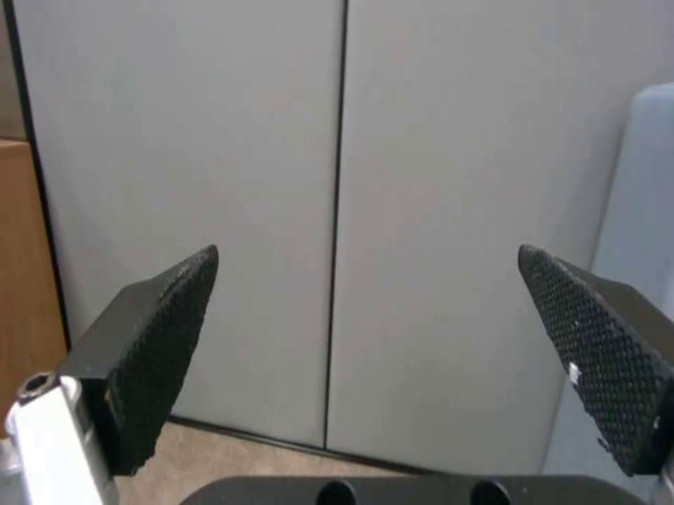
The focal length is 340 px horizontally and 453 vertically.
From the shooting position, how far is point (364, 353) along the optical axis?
60.4 cm

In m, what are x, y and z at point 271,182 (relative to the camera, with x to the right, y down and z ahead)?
(-0.104, -0.081, 0.537)

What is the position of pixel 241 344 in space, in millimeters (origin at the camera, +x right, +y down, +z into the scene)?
(-183, 134, 645)

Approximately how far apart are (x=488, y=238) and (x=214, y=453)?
58.7cm

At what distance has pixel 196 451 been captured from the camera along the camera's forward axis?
2.202ft

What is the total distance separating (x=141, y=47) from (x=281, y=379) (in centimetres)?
47.7

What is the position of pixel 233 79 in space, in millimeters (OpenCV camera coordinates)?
(-153, -187, 498)

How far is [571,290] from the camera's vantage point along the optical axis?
9.6 cm

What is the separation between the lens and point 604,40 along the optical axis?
1.318 feet

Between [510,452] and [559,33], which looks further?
[510,452]

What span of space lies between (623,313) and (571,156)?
44.8 cm

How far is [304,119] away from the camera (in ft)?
1.64

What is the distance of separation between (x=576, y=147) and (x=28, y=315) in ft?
2.96

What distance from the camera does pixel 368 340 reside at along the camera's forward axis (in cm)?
59.4

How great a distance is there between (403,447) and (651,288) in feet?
1.42

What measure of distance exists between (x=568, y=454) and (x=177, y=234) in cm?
68.7

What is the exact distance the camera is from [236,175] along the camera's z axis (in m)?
0.54

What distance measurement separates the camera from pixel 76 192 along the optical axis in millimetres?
602

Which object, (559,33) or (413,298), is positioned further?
(413,298)

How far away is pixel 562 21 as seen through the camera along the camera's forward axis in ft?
1.33
